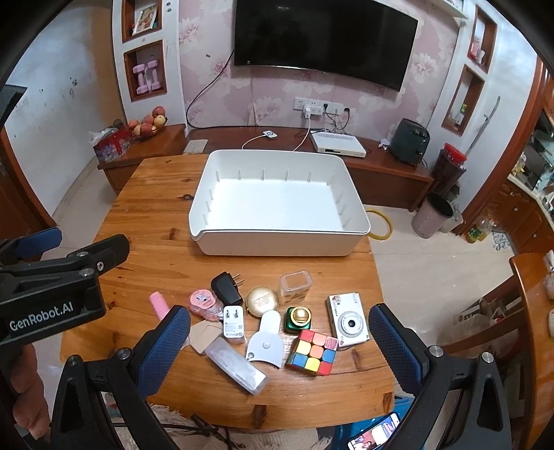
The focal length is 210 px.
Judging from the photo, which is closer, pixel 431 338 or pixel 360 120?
pixel 431 338

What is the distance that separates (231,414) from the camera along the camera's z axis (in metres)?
0.232

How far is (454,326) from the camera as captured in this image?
94.8 cm

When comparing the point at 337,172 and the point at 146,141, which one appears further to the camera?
the point at 146,141

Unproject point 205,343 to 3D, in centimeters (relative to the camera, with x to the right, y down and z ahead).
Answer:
(-10.7, 14.3, 27.2)

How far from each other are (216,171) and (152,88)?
1131 millimetres

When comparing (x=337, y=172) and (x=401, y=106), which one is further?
(x=401, y=106)

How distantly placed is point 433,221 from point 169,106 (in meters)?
1.891

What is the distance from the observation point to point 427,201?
117.7 cm

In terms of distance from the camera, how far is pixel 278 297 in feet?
1.134

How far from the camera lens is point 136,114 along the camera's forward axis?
974 mm

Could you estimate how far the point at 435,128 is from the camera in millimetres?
1121

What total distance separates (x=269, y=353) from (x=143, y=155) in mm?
1103

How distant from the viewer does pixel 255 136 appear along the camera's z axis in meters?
1.212

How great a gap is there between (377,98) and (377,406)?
1605 millimetres

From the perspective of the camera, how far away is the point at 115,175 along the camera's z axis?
36.66 inches

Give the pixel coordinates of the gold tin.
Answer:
(262, 300)

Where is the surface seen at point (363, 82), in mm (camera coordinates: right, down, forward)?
(540, -1050, 1013)
